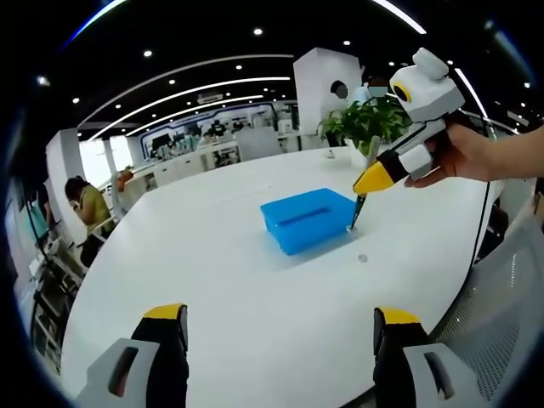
Say the depth of the point at (284,286). [centimetres] Roughly is fine. Tell me briefly.

The depth at the point at (284,286) is 25 cm.

Which is further off, the point at (406,249) or the point at (207,250)? Use a full sentence.

Comparing how far the point at (406,249) and the point at (207,250) are from the camera, the farther is the point at (207,250).

Which one is closer to the lens, the point at (234,361) or the point at (166,108), in this image? Use a full sentence.

Of the point at (234,361) and the point at (166,108), the shallower in depth is the point at (234,361).

Estimate the distance from the camera to the point at (399,232). [centimetres] Roughly is fine. Use a full sentence.

The picture puts the point at (399,232) at a depth of 32 cm.

What is the depth value of the point at (269,200)? [centimetres] Roughly is fine. Use a full sentence.

The point at (269,200) lies at roughly 52 cm from the camera.

